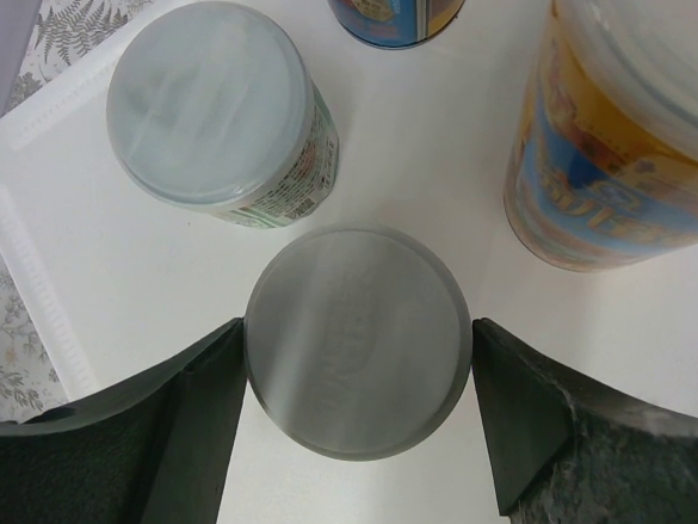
Q1. how far between the surface at x=41, y=294 and the surface at x=628, y=36
Report lengths in centimeters.
A1. Around 25.5 centimeters

Q2. What is the depth value of the surface at x=597, y=2 in centimeters?
A2. Around 6.2 centimeters

Q3. distance from camera to the surface at x=537, y=20 in centimeters?
A3. Around 19.5 centimeters

Q4. Along the viewing direction, how far away is the surface at x=628, y=36 in centimeters?
A4. Around 5.9 centimeters

Q5. The surface at x=41, y=294 is less than 10 centimeters from camera, true? Return a boolean.
A5. False

Q6. From the camera's viewpoint, is the surface at x=97, y=432 closer in than the surface at x=440, y=5? Return a boolean.
A6. True

Q7. Find the distance between the surface at x=477, y=351 and the camera. Report lengths in centimeters.
A7. Around 12.9 centimeters

